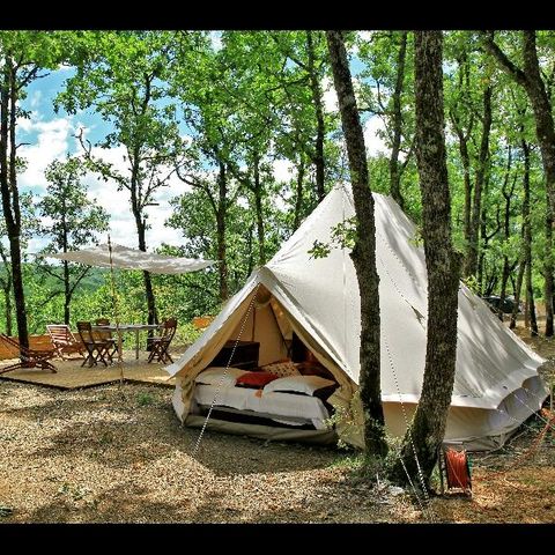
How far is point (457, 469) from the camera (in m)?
4.17
